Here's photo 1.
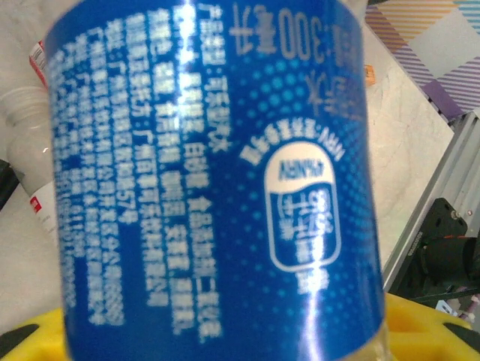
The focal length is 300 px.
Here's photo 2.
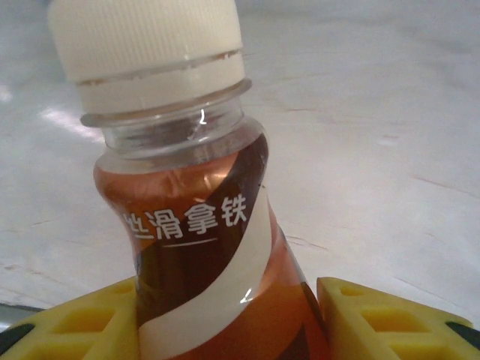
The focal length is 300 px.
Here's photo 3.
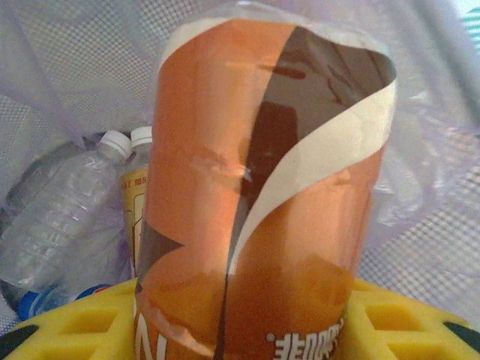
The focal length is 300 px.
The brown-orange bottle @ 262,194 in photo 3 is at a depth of 5.5 centimeters.
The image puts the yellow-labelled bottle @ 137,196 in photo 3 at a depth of 26.2 centimeters.
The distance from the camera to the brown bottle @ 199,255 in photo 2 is 6.3 centimeters.
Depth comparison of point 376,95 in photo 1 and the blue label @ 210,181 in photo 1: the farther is point 376,95 in photo 1.
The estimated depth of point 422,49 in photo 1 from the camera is 53.0 centimeters.
